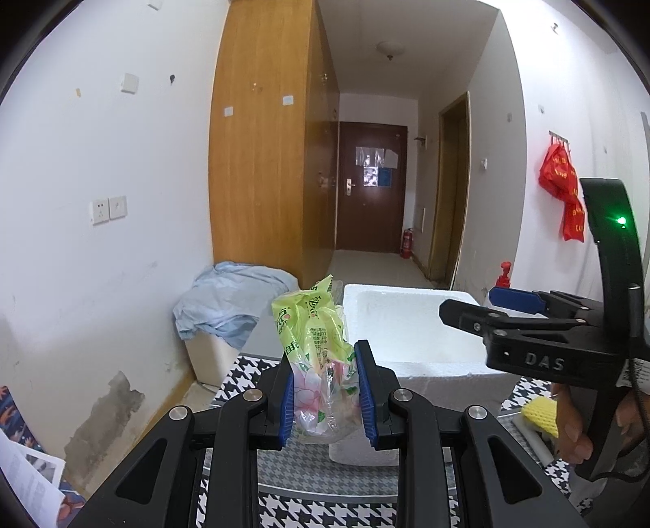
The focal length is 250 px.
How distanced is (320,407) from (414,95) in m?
4.13

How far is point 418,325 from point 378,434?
286 mm

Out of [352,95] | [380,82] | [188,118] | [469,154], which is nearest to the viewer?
[188,118]

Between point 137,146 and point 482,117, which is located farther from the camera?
point 482,117

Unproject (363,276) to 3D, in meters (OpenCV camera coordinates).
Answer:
(0.429, -0.069, 2.909)

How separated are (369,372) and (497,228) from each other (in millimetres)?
1750

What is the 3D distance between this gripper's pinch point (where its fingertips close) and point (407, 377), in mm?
82

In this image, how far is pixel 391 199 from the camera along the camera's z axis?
3.60 meters

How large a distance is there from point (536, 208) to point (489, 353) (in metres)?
1.55

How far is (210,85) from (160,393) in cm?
174.1

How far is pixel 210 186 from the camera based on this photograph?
1.32 metres

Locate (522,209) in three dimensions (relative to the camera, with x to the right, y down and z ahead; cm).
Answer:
(112.8, -42.0, 106.9)

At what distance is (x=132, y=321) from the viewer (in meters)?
0.80

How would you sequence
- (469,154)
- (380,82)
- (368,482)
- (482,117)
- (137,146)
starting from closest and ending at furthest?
(368,482) < (137,146) < (482,117) < (469,154) < (380,82)

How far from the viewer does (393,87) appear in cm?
264.7

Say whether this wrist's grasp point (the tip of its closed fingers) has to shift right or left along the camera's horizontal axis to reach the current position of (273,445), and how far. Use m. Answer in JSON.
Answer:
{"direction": "left", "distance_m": 0.017}

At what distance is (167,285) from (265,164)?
2.710 feet

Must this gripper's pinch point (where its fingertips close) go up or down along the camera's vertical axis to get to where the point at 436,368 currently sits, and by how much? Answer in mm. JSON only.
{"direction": "down", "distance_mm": 34}

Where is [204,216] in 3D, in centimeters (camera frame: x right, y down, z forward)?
(-72.6, -39.1, 132.0)

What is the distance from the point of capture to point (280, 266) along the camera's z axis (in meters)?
1.47

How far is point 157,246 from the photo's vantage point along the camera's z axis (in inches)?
37.49

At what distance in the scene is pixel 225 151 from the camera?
1230 mm

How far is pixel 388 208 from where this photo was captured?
3662 millimetres

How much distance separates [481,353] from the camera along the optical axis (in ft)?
0.84

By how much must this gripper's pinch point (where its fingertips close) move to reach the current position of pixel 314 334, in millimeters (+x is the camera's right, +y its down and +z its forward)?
(-5, -10, -14)

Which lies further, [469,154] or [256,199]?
[469,154]

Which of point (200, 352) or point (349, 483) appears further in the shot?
point (200, 352)
